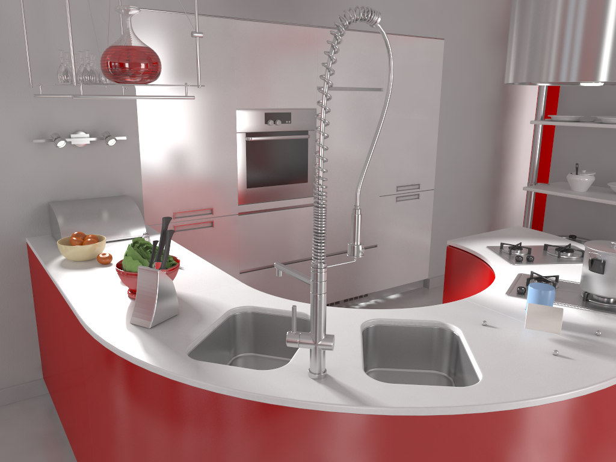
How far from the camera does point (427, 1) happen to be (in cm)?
392

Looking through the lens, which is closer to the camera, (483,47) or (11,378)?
(11,378)

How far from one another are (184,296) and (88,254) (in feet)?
2.10

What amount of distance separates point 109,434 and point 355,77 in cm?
280

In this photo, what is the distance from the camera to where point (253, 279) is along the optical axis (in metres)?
3.56

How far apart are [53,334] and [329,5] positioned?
255 cm

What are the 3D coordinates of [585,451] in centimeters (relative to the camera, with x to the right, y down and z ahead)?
(74, 59, 142)

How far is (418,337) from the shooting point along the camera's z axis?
1774 millimetres

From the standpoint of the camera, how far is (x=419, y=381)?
5.71 feet

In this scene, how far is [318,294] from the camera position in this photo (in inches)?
52.5

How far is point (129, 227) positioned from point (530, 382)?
6.66ft

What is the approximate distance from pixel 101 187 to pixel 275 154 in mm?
1106

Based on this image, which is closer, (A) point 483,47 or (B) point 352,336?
(B) point 352,336

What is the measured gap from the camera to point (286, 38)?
131 inches

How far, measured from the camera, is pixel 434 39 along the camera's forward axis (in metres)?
4.04

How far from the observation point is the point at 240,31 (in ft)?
10.3

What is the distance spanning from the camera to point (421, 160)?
13.9ft

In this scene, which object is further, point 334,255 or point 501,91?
point 501,91

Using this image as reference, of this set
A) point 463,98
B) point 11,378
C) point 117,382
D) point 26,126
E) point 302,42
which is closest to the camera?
point 117,382

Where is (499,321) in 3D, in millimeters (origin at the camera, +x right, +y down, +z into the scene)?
(632, 299, 1759)

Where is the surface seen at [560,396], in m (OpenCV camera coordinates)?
(0.63, 0.41, 1.33)

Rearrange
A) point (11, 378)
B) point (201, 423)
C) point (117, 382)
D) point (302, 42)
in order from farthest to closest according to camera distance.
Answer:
point (302, 42) → point (11, 378) → point (117, 382) → point (201, 423)

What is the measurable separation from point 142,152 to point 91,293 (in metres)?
1.21
